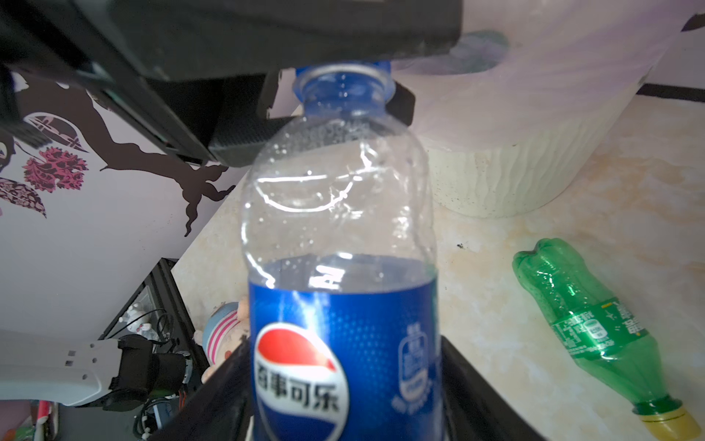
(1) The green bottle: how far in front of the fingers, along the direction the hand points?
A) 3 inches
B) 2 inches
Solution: A
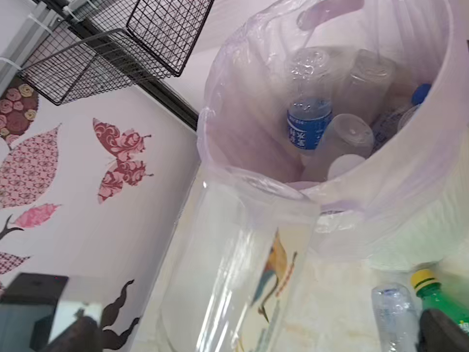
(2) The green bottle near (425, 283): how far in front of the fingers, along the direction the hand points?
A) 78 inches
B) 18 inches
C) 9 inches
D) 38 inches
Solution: C
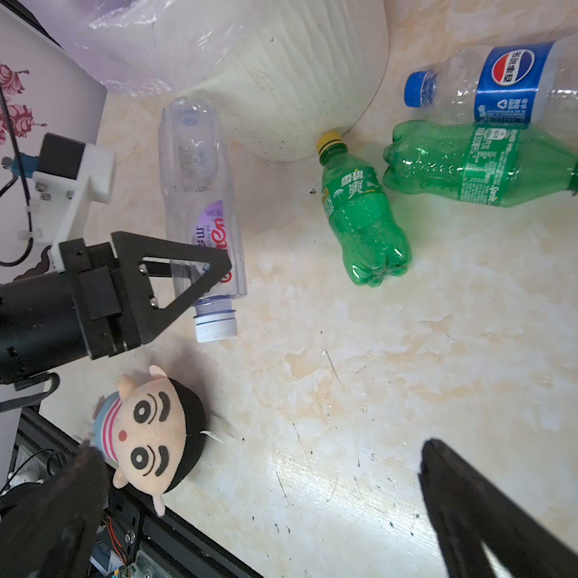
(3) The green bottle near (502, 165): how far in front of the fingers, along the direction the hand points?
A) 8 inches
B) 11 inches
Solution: A
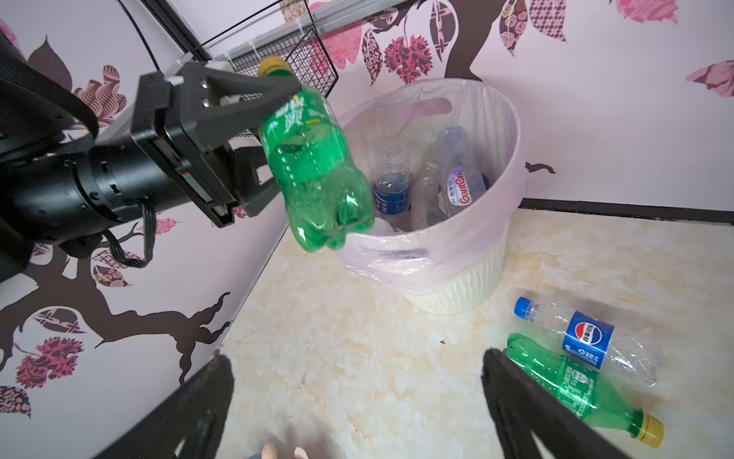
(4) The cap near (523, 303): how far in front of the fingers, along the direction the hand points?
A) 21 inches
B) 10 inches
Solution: B
